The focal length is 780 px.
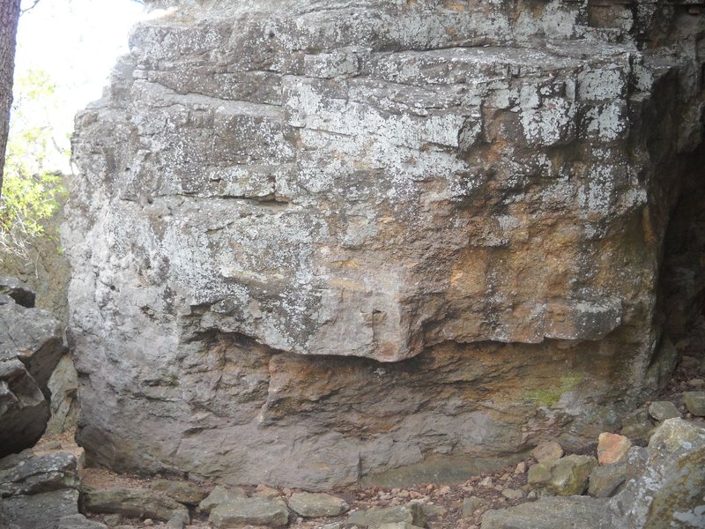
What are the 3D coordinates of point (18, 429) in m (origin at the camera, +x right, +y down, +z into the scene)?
(-2.20, 1.09, 5.16)

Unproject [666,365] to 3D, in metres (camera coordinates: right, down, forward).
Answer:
(2.43, 0.78, 6.05)

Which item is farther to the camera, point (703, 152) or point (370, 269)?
point (703, 152)

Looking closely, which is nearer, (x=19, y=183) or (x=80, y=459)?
(x=80, y=459)

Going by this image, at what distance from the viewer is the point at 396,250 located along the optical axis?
5.34m

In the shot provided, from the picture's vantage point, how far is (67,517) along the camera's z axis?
191 inches

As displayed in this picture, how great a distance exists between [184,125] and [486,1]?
2.30m

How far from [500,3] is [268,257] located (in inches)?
92.8

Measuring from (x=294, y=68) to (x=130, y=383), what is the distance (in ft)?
8.94

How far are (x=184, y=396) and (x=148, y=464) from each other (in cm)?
67

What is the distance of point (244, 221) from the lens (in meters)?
5.54

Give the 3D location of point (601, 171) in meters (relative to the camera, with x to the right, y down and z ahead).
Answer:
(1.66, -0.62, 5.24)

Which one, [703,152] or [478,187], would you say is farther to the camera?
[703,152]

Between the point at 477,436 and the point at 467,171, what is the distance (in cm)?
209

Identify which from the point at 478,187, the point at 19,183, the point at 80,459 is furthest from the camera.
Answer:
the point at 19,183

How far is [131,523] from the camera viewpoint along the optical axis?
5.36 m

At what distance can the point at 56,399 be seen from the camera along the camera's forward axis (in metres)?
8.51

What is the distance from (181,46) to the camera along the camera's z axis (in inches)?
230

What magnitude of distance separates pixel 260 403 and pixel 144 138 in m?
2.17

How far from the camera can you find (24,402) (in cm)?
512

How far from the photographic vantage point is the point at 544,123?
5059mm

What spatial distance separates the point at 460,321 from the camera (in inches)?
218

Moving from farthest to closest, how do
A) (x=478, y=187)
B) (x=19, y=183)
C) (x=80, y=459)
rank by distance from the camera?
(x=19, y=183) > (x=80, y=459) > (x=478, y=187)
